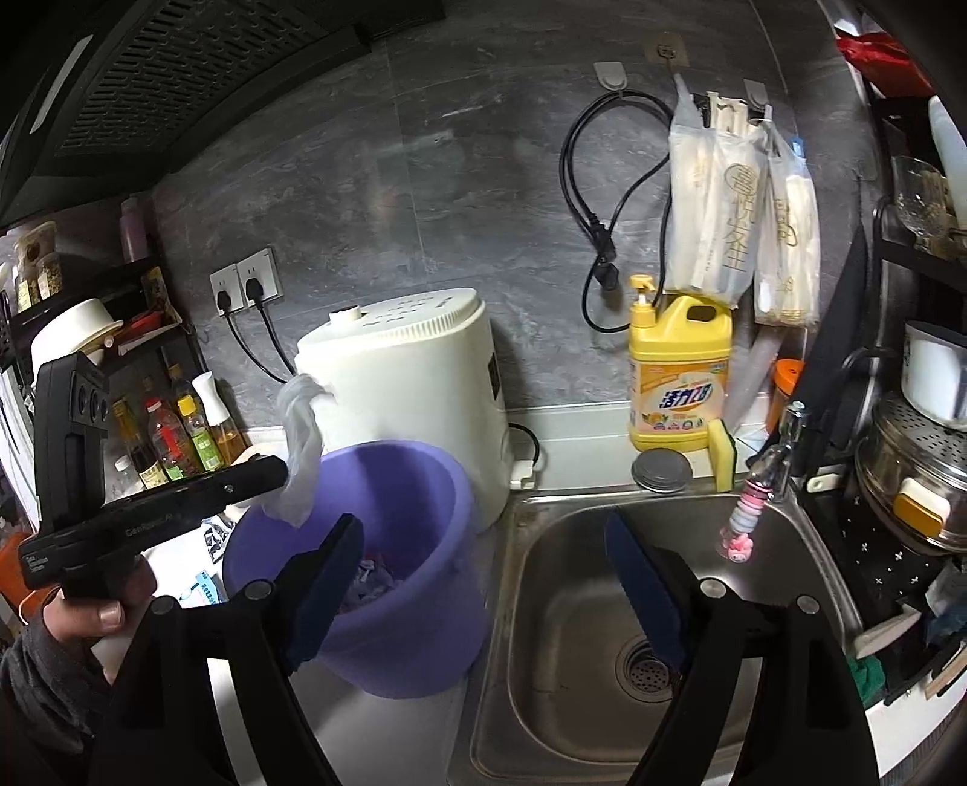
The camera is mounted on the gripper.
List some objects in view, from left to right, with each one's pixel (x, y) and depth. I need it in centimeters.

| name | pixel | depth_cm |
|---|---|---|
| glass sauce bottle | [210, 457] | 61.7 |
| purple plastic bucket | [414, 503] | 32.1 |
| white kitchen appliance | [423, 367] | 32.3 |
| round gray lid | [657, 470] | 45.1 |
| yellow detergent bottle | [679, 356] | 41.8 |
| bag of disposable chopsticks | [718, 170] | 29.9 |
| yellow sponge | [721, 450] | 39.3 |
| metal faucet | [793, 419] | 31.1 |

